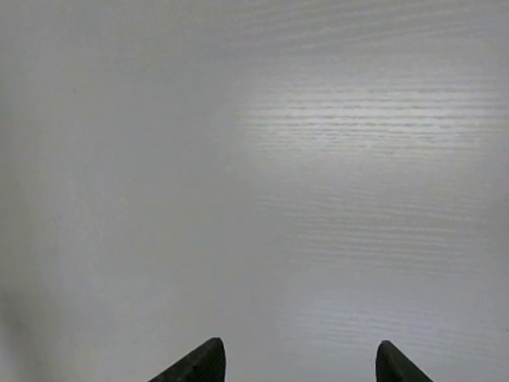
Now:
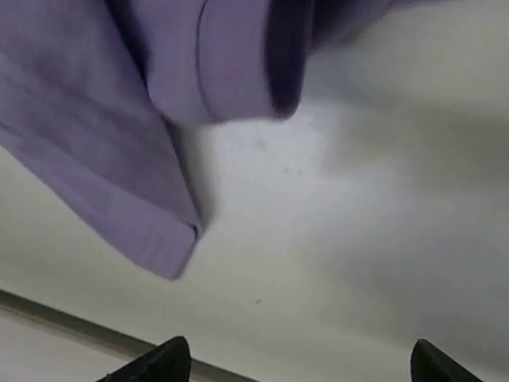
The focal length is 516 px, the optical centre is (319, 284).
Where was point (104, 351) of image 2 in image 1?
out of view
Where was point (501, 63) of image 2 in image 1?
out of view
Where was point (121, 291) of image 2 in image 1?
out of view
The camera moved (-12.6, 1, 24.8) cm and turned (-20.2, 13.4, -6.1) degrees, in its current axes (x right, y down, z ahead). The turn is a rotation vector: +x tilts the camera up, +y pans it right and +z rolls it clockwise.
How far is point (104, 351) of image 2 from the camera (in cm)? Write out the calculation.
In image 1: out of view, so can't triangulate
Depth by eye ≈ 28.2 cm
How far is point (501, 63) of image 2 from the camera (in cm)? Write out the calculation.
In image 1: out of view, so can't triangulate
Depth by eye ≈ 15.0 cm
